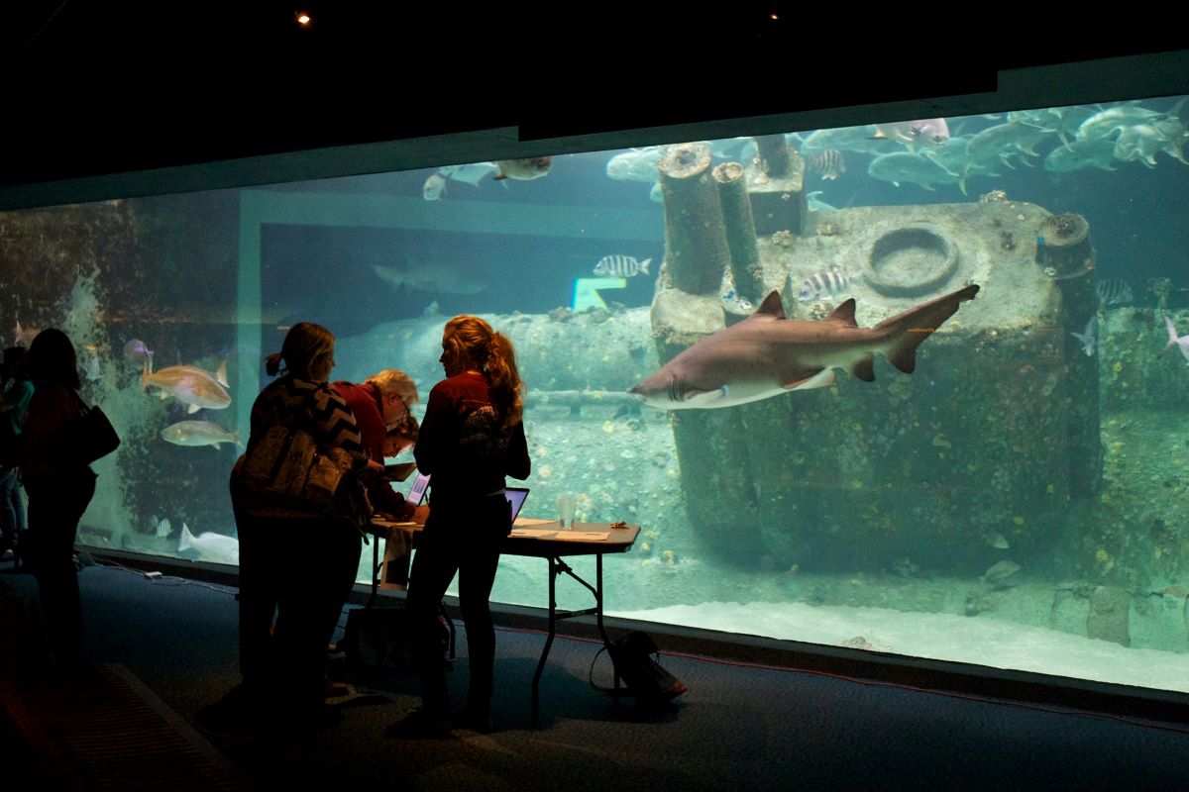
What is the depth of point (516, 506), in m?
3.723
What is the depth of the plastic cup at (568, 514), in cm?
396.7
